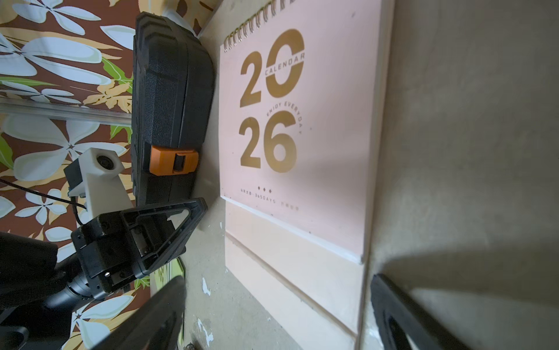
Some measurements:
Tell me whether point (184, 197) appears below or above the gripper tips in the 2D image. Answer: above
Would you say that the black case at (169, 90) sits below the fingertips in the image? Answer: no
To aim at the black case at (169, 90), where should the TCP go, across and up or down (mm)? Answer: 115 mm left, 70 mm up
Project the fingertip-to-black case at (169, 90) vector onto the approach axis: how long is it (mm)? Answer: approximately 155 mm
